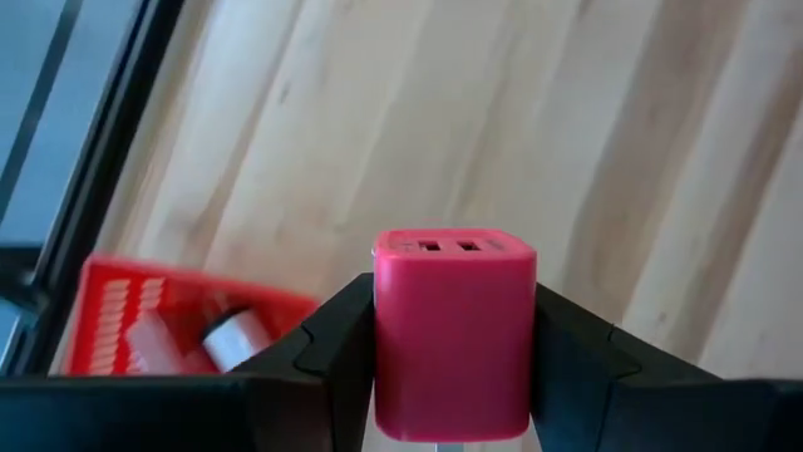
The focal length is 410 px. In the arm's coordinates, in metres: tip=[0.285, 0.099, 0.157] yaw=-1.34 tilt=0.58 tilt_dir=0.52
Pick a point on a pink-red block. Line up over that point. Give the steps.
Pink-red block: pixel (454, 333)
Going straight down, the gripper lands at: (441, 300)
Offset right in the image ≈ 0.005 m
Offset up in the image ≈ -0.007 m
Image right, in the arm's axes = (cos(yaw), sin(yaw)) = (cos(-1.34), sin(-1.34)) = (0.229, -0.973)
Image up, in the arm's axes = (-sin(yaw), cos(yaw)) = (0.973, 0.229)
Move = offset right × image right + offset up × image up = 0.005 × (0.229, -0.973) + (-0.007) × (0.973, 0.229) = (-0.006, -0.006) m
Target = tip + move = (0.285, 0.099) + (-0.006, -0.006) = (0.279, 0.093) m
Length of the move = √((-0.006)² + (-0.006)²) = 0.008 m
Lined up before the move (within 0.02 m)? 0.008 < 0.02, so yes
